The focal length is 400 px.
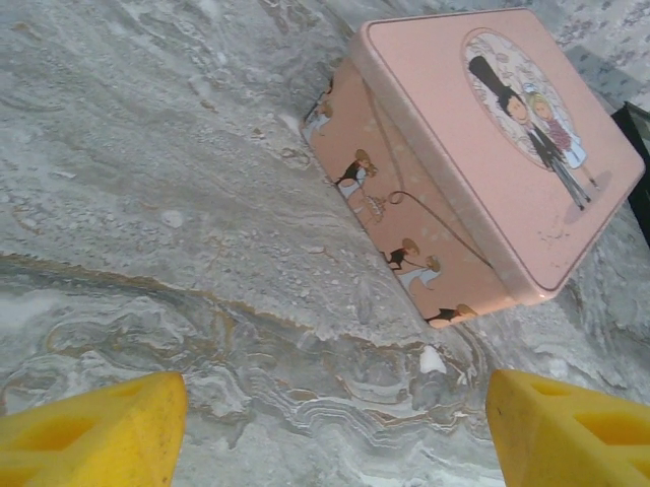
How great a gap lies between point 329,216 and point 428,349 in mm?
108

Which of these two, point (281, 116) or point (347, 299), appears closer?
point (347, 299)

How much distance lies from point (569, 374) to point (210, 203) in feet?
1.007

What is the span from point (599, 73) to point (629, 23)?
86 mm

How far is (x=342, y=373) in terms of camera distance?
22.4 centimetres

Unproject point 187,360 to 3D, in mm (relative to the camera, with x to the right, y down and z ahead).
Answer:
(-67, 55, 187)

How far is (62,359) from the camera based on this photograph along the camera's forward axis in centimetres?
16.4

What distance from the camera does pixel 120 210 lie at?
0.651 ft

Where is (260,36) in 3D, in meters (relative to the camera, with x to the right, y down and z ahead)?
(-0.052, -0.156, 0.296)

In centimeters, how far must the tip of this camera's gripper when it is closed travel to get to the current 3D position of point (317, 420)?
12.7

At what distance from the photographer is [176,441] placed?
8.9 centimetres

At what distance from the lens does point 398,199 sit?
240 millimetres

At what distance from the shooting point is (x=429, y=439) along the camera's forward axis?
23.4 centimetres

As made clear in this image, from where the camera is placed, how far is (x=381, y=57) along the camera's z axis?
0.209 metres

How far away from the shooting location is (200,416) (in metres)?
0.181

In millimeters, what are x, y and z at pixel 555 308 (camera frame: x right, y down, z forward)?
(196, 57, 345)

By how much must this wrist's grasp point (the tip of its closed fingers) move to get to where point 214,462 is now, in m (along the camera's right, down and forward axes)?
(-0.053, 0.063, 0.084)

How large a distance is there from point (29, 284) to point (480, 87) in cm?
26.4

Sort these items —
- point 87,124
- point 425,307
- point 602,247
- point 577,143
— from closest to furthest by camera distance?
point 87,124
point 425,307
point 577,143
point 602,247

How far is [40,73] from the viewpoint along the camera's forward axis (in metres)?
0.205

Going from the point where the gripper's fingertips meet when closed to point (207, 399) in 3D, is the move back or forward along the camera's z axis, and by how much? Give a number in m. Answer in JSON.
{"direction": "forward", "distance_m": 0.092}

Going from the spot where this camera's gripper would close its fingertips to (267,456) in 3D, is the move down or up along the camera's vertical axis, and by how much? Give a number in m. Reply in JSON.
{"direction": "down", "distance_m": 0.066}

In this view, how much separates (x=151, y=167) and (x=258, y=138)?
0.071 meters

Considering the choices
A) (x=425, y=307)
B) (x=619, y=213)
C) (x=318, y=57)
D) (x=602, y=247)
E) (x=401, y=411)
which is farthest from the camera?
(x=619, y=213)

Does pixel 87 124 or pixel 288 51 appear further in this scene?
pixel 288 51

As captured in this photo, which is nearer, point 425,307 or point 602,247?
point 425,307

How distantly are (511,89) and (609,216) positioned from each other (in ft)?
0.361
